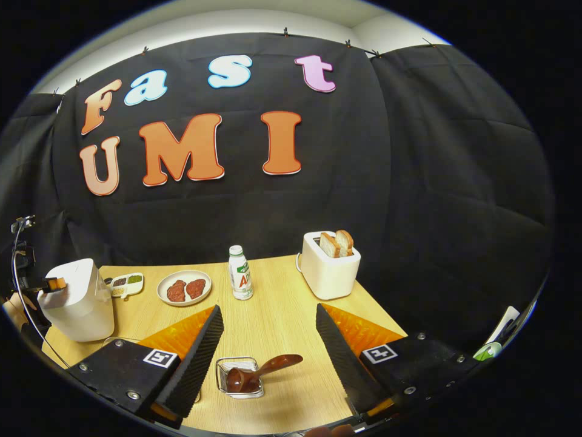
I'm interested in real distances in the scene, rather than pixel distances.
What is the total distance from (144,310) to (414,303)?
1074 mm

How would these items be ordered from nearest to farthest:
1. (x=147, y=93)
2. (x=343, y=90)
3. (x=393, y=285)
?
(x=147, y=93)
(x=343, y=90)
(x=393, y=285)

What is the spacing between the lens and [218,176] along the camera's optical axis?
2.339 ft

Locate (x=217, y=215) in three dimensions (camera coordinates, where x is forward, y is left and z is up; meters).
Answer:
(0.764, 0.299, 0.016)

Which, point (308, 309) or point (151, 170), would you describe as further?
point (151, 170)

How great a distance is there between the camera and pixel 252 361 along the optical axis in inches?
12.34

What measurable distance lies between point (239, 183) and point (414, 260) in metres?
0.84

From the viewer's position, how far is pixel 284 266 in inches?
29.28

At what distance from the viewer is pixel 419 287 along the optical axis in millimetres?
673

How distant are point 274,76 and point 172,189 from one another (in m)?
0.70

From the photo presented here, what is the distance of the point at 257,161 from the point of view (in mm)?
731

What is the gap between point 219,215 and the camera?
2.514 ft

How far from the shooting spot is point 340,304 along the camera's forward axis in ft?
1.69

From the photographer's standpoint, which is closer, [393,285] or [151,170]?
[151,170]

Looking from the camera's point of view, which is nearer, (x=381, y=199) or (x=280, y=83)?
(x=280, y=83)

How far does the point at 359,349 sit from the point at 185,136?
83.2 centimetres

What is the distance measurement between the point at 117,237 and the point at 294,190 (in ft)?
2.97

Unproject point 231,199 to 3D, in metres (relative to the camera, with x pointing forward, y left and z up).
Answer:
(0.757, 0.236, 0.085)

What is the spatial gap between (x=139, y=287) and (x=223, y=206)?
512 millimetres

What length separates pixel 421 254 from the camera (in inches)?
27.13

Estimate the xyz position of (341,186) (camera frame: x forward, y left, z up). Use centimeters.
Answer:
(84.3, -22.9, 16.3)

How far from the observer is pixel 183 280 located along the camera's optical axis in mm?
605

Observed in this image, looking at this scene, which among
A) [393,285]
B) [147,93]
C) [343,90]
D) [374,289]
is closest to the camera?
[147,93]
